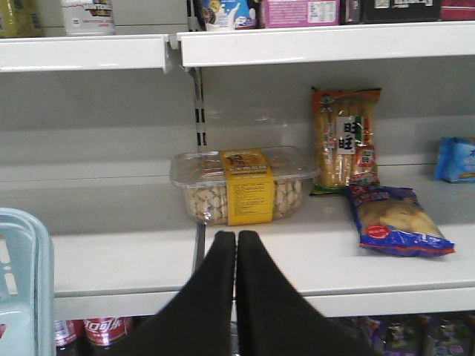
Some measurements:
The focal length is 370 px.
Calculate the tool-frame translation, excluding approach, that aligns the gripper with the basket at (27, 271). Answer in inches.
left 7, down 5

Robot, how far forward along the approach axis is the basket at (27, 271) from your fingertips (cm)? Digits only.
15

